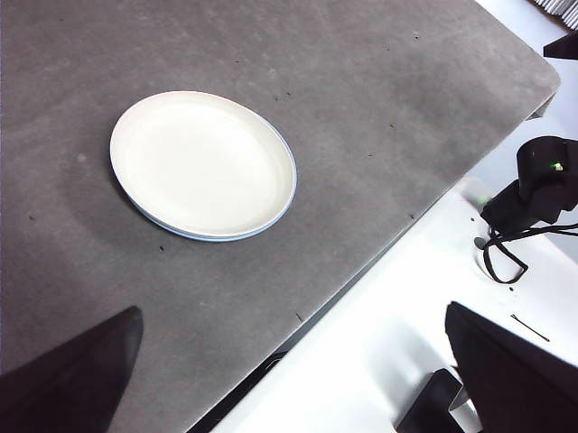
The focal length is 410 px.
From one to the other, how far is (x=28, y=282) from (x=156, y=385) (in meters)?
0.147

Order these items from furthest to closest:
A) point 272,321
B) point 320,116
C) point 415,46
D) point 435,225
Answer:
point 415,46
point 320,116
point 435,225
point 272,321

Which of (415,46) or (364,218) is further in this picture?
(415,46)

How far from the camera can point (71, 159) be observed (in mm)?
442

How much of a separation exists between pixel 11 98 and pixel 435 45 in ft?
2.293

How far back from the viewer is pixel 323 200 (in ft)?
1.697

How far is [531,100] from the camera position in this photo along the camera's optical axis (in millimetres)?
793

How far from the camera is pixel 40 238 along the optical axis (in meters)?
0.391

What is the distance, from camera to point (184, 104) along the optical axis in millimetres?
513

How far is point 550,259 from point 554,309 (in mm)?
79

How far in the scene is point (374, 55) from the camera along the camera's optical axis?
0.710m

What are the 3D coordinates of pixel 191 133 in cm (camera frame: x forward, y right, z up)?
(50.2, -12.8, 10.1)

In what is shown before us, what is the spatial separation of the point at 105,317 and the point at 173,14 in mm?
454

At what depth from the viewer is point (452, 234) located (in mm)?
550

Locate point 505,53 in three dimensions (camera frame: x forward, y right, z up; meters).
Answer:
(0.855, 0.434, 0.339)

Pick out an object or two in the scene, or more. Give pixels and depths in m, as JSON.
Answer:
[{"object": "white plate", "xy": [218, 236], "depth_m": 0.434}, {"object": "green light", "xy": [557, 167], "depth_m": 0.468}]

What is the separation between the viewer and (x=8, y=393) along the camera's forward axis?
77mm

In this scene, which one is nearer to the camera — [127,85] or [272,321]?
[272,321]
